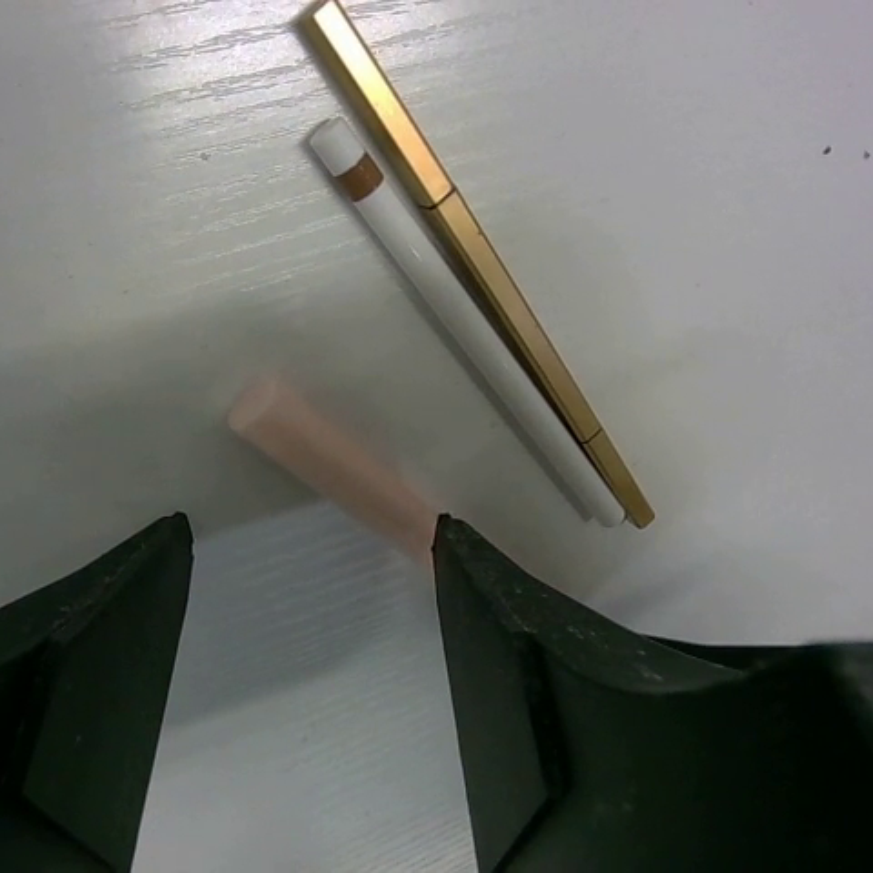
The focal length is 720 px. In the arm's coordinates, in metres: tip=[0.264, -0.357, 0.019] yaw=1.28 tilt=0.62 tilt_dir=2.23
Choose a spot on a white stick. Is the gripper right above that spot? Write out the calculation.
White stick: at (462, 328)
Going straight down, the gripper lands at: (294, 506)
Offset right in the picture ≈ 0.038 m
Offset up in the picture ≈ 0.037 m
Picture right, in the arm's axes = (cos(yaw), sin(yaw)) = (cos(1.28), sin(1.28)) = (0.287, 0.958)
Picture up, in the arm's axes = (-sin(yaw), cos(yaw)) = (-0.958, 0.287)
Move = offset right × picture right + offset up × picture up = 0.038 × (0.287, 0.958) + 0.037 × (-0.958, 0.287) = (-0.025, 0.047) m
New position = tip + move = (0.264, -0.357) + (-0.025, 0.047) = (0.239, -0.310) m
Length of the move = √((-0.025)² + 0.047²) = 0.053 m
Lined up (within 0.02 m)? 0.053 ≥ 0.02, so no
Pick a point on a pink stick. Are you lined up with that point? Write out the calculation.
Pink stick: at (326, 455)
Going straight down, the gripper lands at: (294, 506)
Offset right in the picture ≈ 0.008 m
Offset up in the picture ≈ 0.011 m
Picture right, in the arm's axes = (cos(yaw), sin(yaw)) = (cos(1.28), sin(1.28)) = (0.287, 0.958)
Picture up, in the arm's axes = (-sin(yaw), cos(yaw)) = (-0.958, 0.287)
Move = offset right × picture right + offset up × picture up = 0.008 × (0.287, 0.958) + 0.011 × (-0.958, 0.287) = (-0.008, 0.011) m
New position = tip + move = (0.264, -0.357) + (-0.008, 0.011) = (0.256, -0.346) m
Length of the move = √((-0.008)² + 0.011²) = 0.014 m
Lined up (within 0.02 m)? 0.014 < 0.02, so yes
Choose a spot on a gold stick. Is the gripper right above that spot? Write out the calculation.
Gold stick: at (481, 273)
Going straight down, the gripper lands at: (294, 506)
Offset right in the picture ≈ 0.040 m
Offset up in the picture ≈ 0.048 m
Picture right, in the arm's axes = (cos(yaw), sin(yaw)) = (cos(1.28), sin(1.28)) = (0.287, 0.958)
Picture up, in the arm's axes = (-sin(yaw), cos(yaw)) = (-0.958, 0.287)
Move = offset right × picture right + offset up × picture up = 0.040 × (0.287, 0.958) + 0.048 × (-0.958, 0.287) = (-0.035, 0.052) m
New position = tip + move = (0.264, -0.357) + (-0.035, 0.052) = (0.229, -0.305) m
Length of the move = √((-0.035)² + 0.052²) = 0.063 m
Lined up (within 0.02 m)? 0.063 ≥ 0.02, so no
